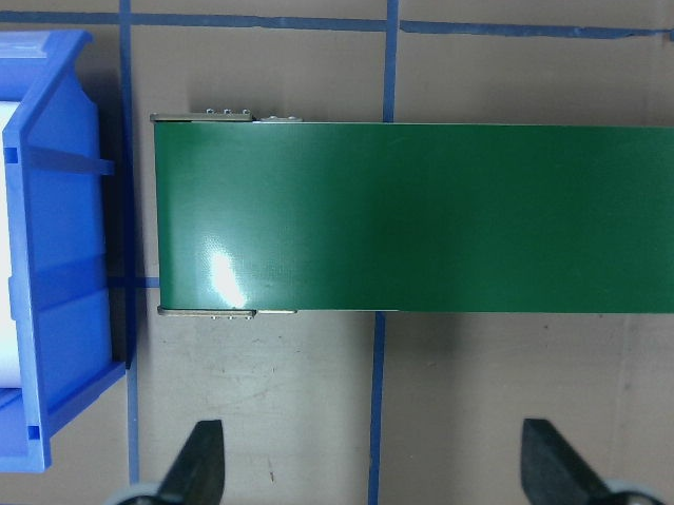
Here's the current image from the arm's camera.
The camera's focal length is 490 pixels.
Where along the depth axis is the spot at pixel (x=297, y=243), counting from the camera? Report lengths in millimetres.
approximately 394mm
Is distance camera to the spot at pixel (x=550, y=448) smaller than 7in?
yes
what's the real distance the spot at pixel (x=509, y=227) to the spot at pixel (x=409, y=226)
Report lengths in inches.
approximately 3.2in
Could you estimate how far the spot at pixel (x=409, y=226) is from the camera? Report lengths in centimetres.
approximately 39.2cm
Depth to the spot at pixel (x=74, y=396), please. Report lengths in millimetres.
approximately 386mm
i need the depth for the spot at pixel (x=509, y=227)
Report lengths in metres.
approximately 0.392m
